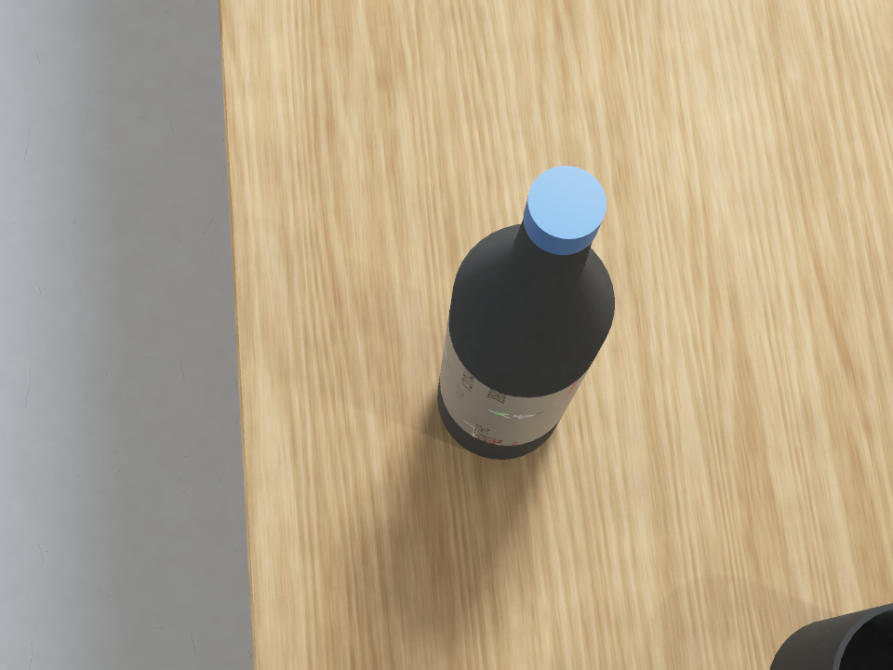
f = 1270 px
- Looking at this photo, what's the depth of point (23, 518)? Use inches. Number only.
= 64
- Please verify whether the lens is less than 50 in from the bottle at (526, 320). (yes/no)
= Yes.
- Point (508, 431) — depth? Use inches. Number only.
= 27
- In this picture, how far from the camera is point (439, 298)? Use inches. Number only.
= 31
